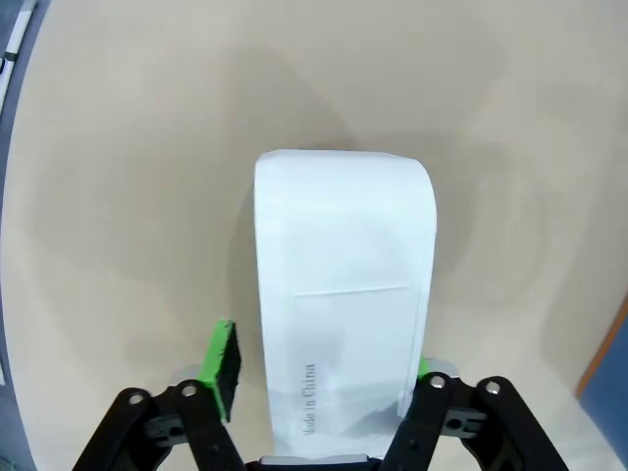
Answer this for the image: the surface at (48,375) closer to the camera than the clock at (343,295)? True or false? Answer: false
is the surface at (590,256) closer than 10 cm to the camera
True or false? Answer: false
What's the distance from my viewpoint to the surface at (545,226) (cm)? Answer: Roughly 17.2 cm from the viewpoint.
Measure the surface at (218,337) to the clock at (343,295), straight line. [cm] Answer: The distance is about 6.4 cm.
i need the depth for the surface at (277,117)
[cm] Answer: It's 14.4 cm away.
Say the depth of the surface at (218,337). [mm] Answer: Its depth is about 133 mm.
